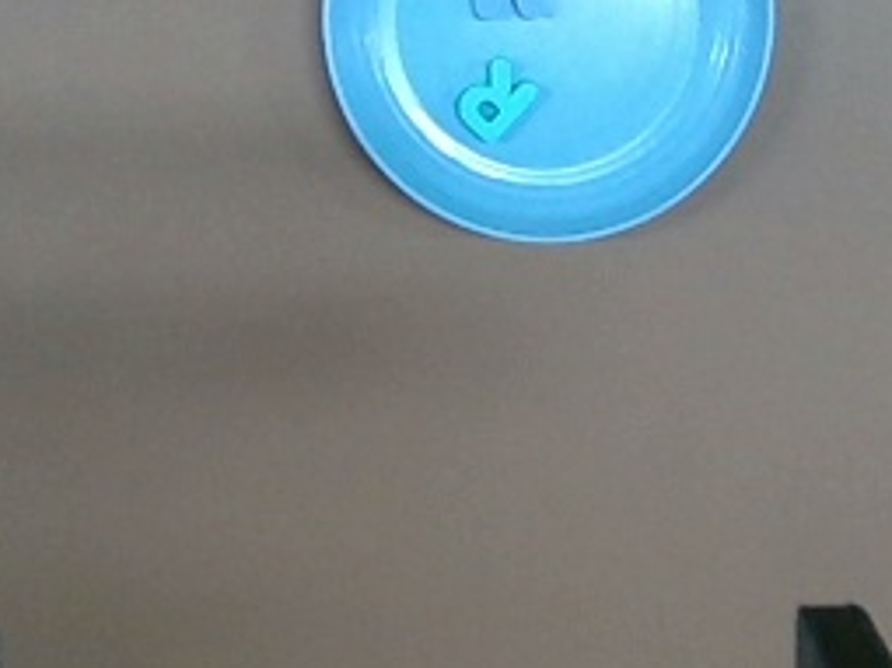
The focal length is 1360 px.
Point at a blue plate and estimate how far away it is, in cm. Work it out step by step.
Pixel: (547, 15)
Endpoints: (323, 15), (771, 15)
Apparent size = 771 - 323 = 448 px
True size: about 19.7 cm
Distance = focal length * true size / apparent size = 1360 * 19.7 / 448 = 59.8 cm
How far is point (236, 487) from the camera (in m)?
0.646
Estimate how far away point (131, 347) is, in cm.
63.8
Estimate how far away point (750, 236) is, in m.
0.627
